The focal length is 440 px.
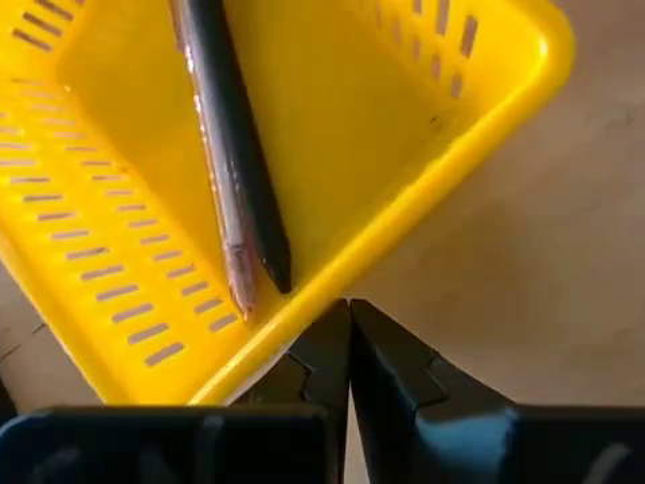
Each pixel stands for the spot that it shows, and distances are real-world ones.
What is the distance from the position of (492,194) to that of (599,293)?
0.125ft

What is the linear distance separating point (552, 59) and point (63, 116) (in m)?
0.165

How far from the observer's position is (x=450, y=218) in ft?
0.414

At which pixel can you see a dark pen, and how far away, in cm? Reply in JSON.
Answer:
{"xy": [245, 151], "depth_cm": 14.2}

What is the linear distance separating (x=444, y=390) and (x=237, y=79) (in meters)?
0.120

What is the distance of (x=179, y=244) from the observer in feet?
0.511

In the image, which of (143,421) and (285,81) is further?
(285,81)

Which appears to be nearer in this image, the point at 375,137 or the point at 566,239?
the point at 566,239

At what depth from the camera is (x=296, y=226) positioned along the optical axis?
0.485ft

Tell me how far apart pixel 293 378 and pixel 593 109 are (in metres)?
0.105

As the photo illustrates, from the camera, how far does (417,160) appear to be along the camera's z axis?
5.24 inches

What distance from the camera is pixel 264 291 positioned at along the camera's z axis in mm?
148

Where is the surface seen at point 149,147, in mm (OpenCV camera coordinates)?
(-64, -35, 160)

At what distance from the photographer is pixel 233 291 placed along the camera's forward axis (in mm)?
149

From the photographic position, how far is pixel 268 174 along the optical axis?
0.480 ft

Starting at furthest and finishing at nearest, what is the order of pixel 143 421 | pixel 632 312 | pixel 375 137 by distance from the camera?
pixel 375 137, pixel 632 312, pixel 143 421

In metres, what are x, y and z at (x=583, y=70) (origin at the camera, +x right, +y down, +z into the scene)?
(0.068, -0.045, 0.115)

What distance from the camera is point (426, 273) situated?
129 mm
